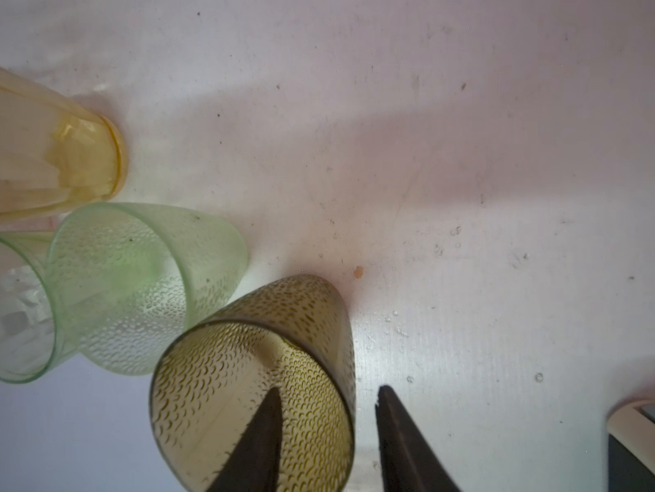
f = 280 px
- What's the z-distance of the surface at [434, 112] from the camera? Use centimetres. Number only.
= 15.5
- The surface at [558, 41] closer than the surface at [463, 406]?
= Yep.
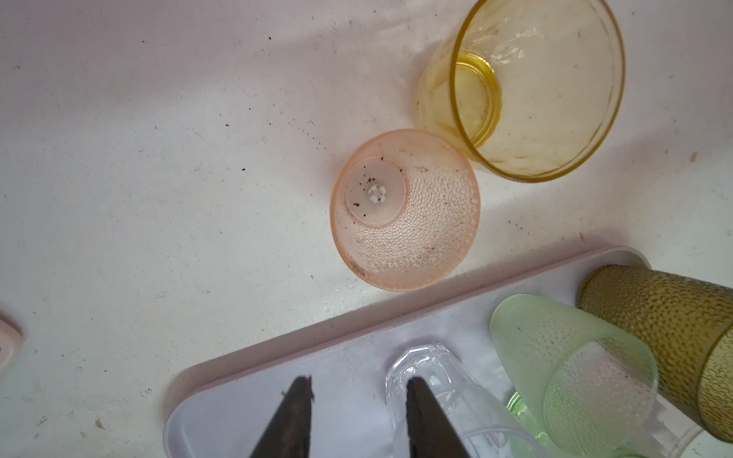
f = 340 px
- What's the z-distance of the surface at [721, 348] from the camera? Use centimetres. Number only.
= 18.7
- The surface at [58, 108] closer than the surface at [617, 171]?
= Yep.
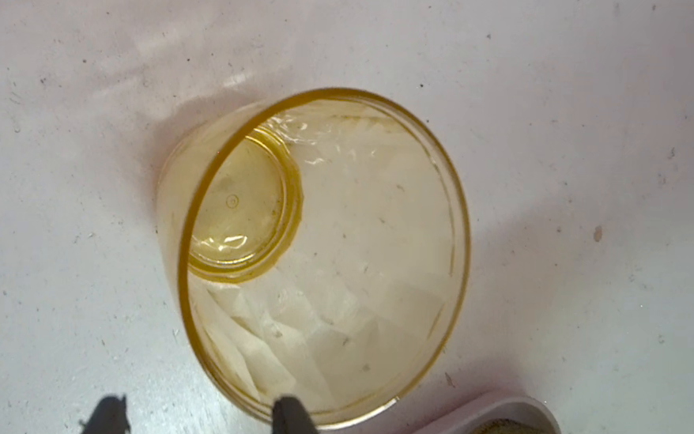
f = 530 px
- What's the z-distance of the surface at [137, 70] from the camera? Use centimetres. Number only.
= 18.9
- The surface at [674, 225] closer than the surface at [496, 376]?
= Nope.
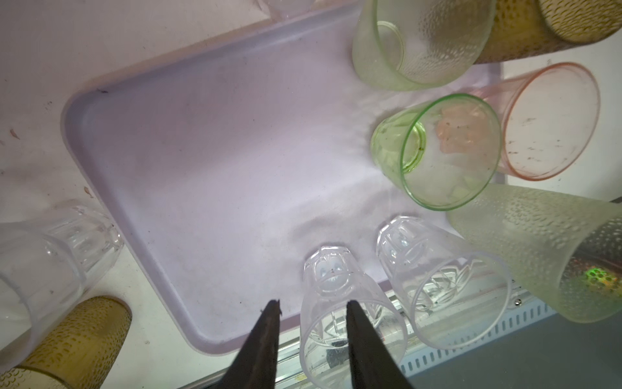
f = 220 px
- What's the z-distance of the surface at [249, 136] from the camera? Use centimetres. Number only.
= 19.8
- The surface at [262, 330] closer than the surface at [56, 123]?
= Yep.
